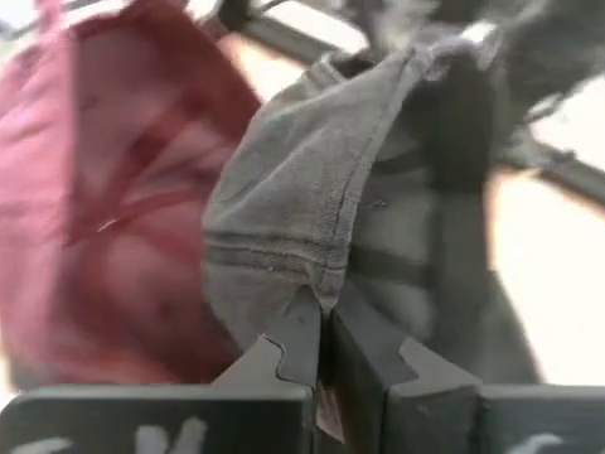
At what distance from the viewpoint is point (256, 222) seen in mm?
116

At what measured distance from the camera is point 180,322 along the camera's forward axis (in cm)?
19.6

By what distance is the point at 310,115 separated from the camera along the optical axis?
0.388 ft

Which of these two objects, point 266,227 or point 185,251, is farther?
point 185,251

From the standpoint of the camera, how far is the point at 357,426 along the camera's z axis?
0.08 m

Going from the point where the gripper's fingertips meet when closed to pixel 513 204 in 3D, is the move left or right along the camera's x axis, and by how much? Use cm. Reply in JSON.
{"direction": "right", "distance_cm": 22.8}

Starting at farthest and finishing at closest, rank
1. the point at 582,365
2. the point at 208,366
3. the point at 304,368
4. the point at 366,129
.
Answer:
the point at 582,365 > the point at 208,366 > the point at 366,129 > the point at 304,368

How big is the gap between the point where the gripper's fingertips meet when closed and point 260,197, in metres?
0.03

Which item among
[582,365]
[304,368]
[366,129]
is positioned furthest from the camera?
[582,365]

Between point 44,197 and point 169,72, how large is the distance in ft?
0.43

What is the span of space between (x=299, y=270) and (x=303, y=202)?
18 mm

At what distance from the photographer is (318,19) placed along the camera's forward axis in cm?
62.4

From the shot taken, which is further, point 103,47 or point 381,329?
point 103,47

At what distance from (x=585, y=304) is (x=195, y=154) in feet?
1.22

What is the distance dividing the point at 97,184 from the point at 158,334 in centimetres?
10.0

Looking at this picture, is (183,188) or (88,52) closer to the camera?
(88,52)

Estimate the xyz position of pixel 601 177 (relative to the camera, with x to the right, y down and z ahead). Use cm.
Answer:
(38.4, -6.4, 54.1)

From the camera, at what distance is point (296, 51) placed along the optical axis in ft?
1.74

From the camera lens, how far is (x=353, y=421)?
0.255 ft

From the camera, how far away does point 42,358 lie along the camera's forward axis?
0.378 ft

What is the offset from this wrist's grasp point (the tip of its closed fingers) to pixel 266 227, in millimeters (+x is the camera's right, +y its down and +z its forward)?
(-15, -19, 4)

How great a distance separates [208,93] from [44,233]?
143mm

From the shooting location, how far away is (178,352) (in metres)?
0.19

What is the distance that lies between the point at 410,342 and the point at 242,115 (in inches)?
7.67

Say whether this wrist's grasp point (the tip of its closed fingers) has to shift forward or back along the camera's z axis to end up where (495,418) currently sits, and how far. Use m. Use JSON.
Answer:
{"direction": "back", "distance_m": 0.073}

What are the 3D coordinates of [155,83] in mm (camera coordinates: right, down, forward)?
(-83, -81, 227)

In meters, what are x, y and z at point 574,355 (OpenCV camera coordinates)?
(0.219, 0.103, 0.338)
